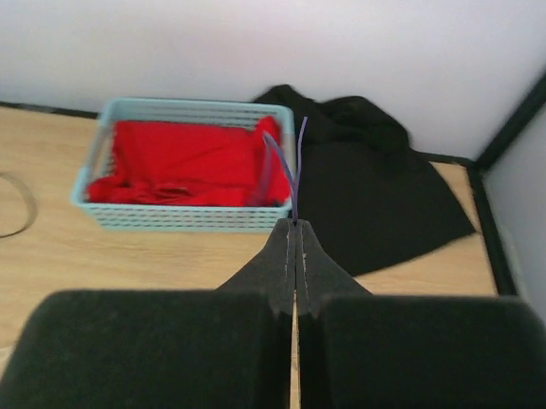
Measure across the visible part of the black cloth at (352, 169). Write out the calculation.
Actual size ≈ 31.9 cm
Edges: (304, 97), (412, 258)
Size in pixels = √((412 - 304)² + (258 - 97)²) = 194 px
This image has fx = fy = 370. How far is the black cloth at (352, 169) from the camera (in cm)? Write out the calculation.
Depth = focal length · actual size / size in pixels = 370 · 31.9 / 194 = 60.8 cm
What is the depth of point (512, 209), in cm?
66.7
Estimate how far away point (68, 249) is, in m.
0.53
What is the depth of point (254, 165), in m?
0.58
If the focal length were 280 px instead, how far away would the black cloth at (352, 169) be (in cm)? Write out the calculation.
Depth = focal length · actual size / size in pixels = 280 · 31.9 / 194 = 46.0 cm
